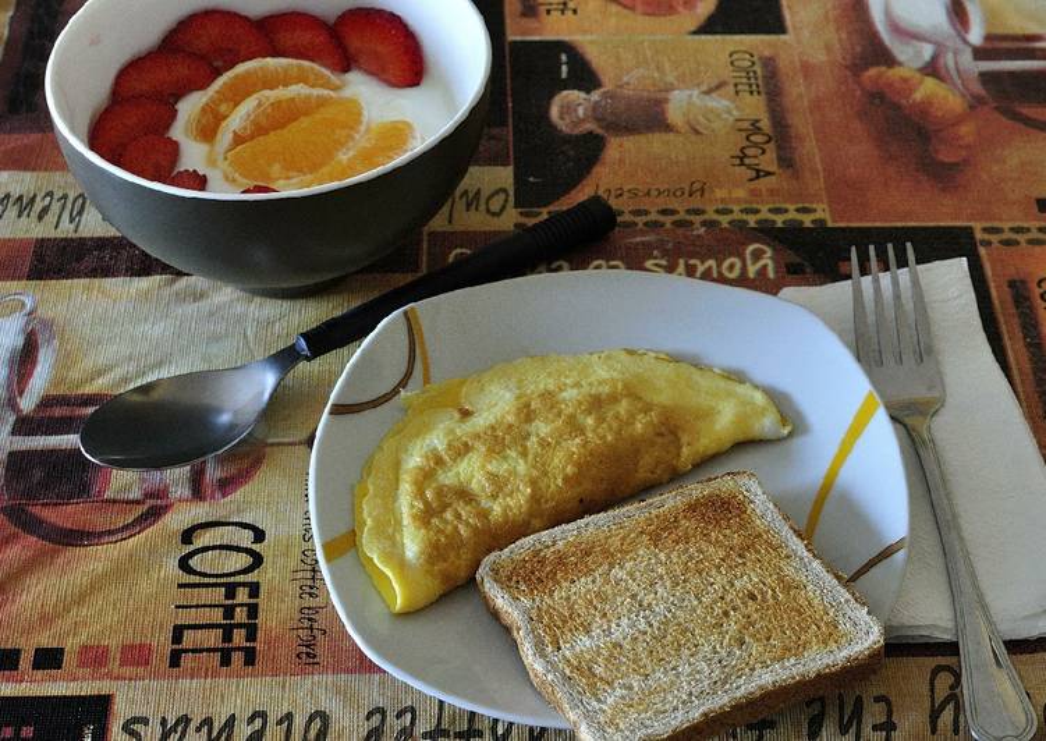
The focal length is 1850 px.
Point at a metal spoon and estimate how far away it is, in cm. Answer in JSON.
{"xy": [247, 389], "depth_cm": 60.5}
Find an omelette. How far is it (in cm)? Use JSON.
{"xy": [535, 458], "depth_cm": 57.2}
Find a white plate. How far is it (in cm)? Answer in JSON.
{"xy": [589, 325], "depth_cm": 61.4}
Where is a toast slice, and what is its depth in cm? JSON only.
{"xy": [680, 614], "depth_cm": 53.1}
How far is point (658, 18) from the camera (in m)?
0.76
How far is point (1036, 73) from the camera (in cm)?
73.9
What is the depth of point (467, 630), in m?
0.54
